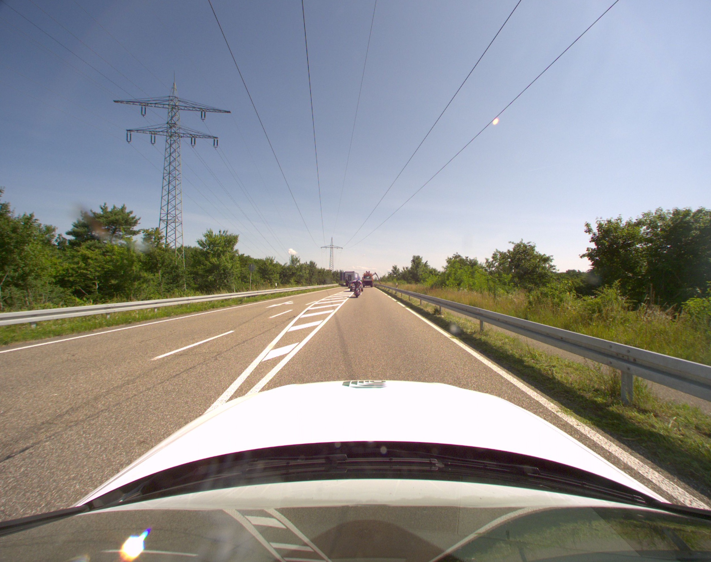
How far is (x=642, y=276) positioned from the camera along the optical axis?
15.1 m

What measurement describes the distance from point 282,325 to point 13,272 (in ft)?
50.5

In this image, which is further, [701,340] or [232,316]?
[232,316]

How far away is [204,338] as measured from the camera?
23.5 ft

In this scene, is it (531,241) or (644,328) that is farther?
(531,241)

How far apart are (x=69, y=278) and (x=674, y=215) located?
33.4 m

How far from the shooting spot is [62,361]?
520cm

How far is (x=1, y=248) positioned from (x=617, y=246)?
3118 centimetres

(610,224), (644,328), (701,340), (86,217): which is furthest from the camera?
(86,217)

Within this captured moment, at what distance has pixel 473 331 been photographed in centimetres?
726

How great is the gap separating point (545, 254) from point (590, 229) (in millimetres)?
6180

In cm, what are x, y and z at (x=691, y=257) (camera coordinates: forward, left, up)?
(1262, -1569, 102)

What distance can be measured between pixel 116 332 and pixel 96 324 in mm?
987

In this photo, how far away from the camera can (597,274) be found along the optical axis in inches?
710

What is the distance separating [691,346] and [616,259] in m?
15.4

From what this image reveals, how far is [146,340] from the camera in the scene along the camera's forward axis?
6959 mm

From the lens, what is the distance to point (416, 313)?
39.4 feet

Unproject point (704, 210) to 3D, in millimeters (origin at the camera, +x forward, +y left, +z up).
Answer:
(11873, -15327, 3048)

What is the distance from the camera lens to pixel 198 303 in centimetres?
1329

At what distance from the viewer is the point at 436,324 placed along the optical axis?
8976 mm

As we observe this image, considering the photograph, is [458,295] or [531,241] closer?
[458,295]

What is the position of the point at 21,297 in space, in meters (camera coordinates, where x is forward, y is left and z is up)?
(12.15, 15.49, -0.83)

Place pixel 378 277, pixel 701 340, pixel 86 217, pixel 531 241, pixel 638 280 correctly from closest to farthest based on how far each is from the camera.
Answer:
pixel 701 340 → pixel 638 280 → pixel 531 241 → pixel 86 217 → pixel 378 277
